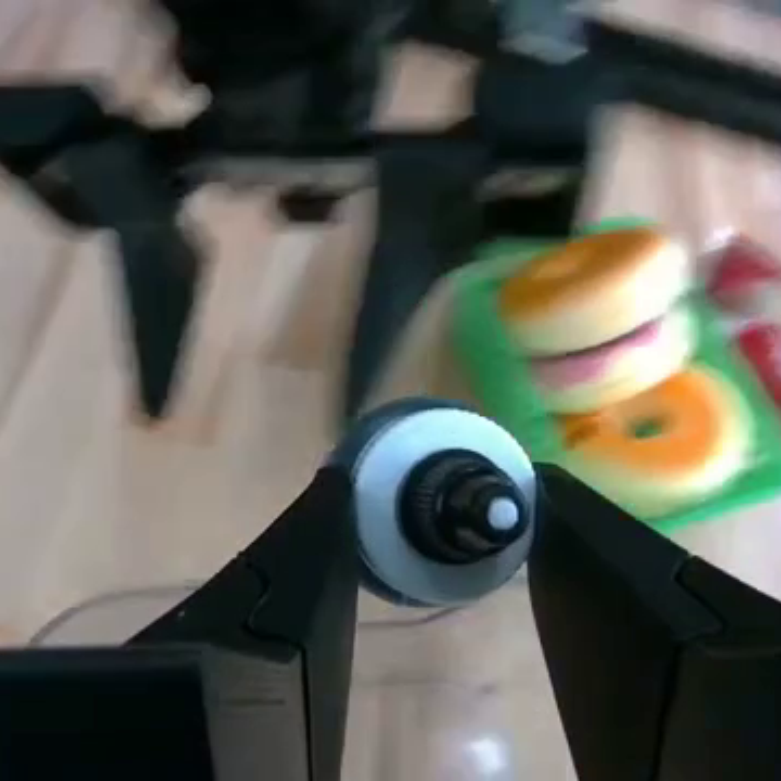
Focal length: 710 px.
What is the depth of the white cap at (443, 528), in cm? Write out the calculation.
Real size: about 2.8 cm
Edges: (443, 408), (443, 604)
Size in the image = 604 - 408 = 196 px
Distance from the camera = focal length * real size / size in the image = 710 * 2.8 / 196 = 10.1 cm
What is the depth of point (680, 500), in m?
0.291
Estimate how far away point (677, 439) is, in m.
0.302
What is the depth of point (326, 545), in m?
0.078
